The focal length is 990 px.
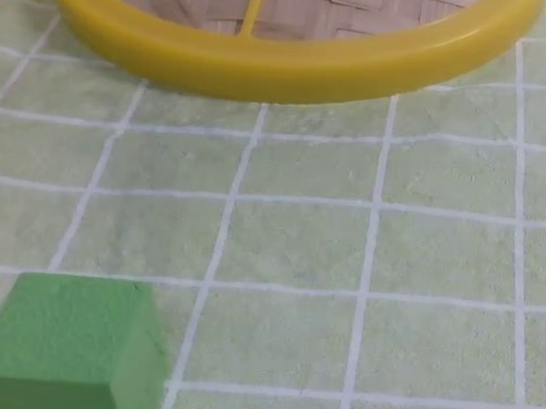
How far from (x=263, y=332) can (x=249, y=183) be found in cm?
7.0

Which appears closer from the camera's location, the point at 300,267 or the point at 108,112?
the point at 300,267

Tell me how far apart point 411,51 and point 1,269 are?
6.54 inches

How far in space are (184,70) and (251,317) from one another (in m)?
0.127

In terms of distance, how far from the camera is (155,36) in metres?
0.392

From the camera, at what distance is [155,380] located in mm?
267

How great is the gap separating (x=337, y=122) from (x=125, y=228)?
90 mm

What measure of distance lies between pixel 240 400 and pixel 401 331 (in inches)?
2.03

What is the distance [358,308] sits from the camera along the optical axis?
29.4 cm

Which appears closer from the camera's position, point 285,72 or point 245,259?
point 245,259

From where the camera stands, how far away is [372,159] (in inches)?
13.79

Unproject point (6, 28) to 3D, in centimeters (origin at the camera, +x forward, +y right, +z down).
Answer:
(43.2, -10.8, -7.1)

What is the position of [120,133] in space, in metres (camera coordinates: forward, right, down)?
(0.371, -0.054, -0.025)

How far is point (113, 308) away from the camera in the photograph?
0.831 feet

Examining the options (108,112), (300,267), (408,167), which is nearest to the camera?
(300,267)

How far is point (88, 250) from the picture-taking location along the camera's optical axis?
32.1cm

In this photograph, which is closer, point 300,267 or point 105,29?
point 300,267

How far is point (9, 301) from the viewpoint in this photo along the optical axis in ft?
0.843

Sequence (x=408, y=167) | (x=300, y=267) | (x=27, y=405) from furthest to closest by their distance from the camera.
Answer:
(x=408, y=167)
(x=300, y=267)
(x=27, y=405)

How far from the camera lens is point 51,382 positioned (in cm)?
23.7

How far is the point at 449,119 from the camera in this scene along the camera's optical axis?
1.204 feet

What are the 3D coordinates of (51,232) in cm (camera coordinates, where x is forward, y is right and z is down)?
(32.9, -7.0, 1.0)

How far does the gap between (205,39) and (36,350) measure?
0.175 meters
